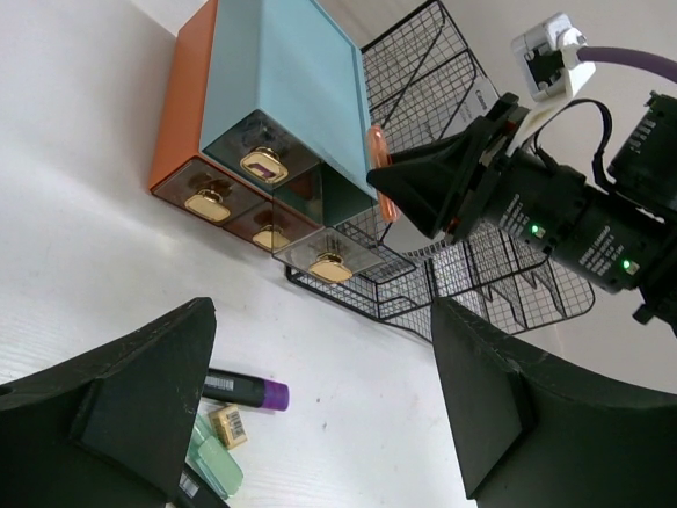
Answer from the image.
- Please tell me the depth of the spot at (341, 70) as seen from the camera.
A) 19 in
B) 11 in
C) 6 in
D) 34 in
- A) 19 in
- The spot at (401, 421) — depth?
A) 24 in
B) 46 in
C) 12 in
D) 6 in
- A) 24 in
- Find the depth of the spot at (616, 94).
A) 49 in
B) 31 in
- B) 31 in
- Give the depth of the spot at (619, 383) relative to the camera.
A) 6 in
B) 3 in
- B) 3 in
- I'd like the distance from the camera to the spot at (592, 343).
A) 3 in
B) 34 in
C) 16 in
D) 7 in
- B) 34 in
- the spot at (426, 288) or the spot at (675, 285) nearer to camera
A) the spot at (675, 285)
B) the spot at (426, 288)
- A) the spot at (675, 285)
